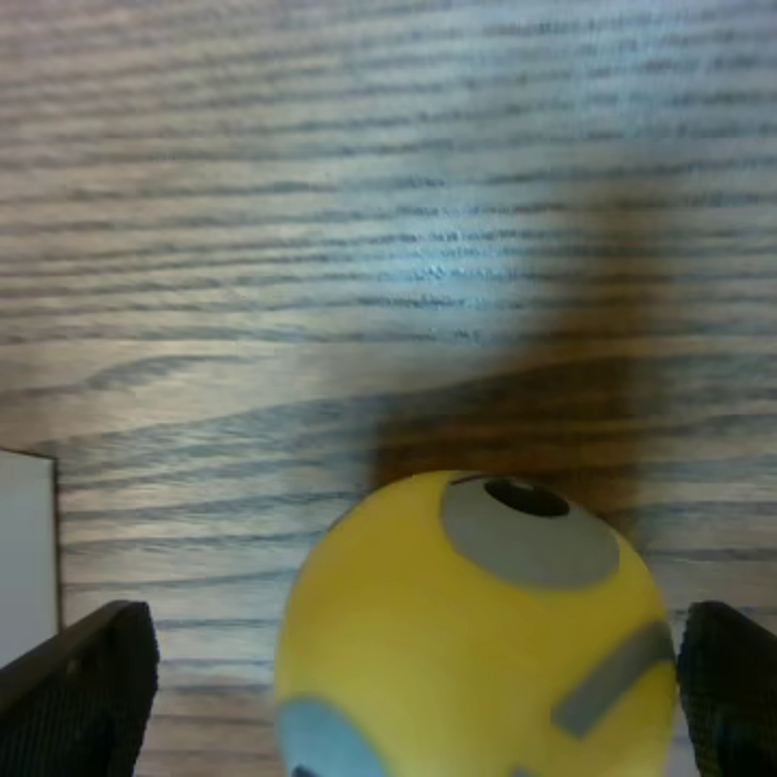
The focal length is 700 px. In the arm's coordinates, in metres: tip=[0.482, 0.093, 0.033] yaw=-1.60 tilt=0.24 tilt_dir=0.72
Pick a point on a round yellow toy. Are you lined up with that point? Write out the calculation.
Round yellow toy: at (478, 665)
Spot straight below the gripper: (404, 642)
Gap right in the image ≈ 0.011 m
Gap up in the image ≈ 0.007 m (measured parallel to the ground, though from here the point appears below the landing spot)
Image right, in the arm's axes = (cos(yaw), sin(yaw)) = (cos(-1.60), sin(-1.60)) = (-0.029, -1.000)
Image up, in the arm's axes = (-sin(yaw), cos(yaw)) = (1.000, -0.029)
Move = gap right * image right + gap up * image up = 0.011 * (-0.029, -1.000) + 0.007 * (1.000, -0.029) = (0.007, -0.011) m
Goal = tip + move = (0.482, 0.093) + (0.007, -0.011) = (0.489, 0.082) m
Distance to move = sqrt(0.007^2 + (-0.011)^2) = 0.013 m
Lined up (within 0.02 m)? 0.013 < 0.02, so yes
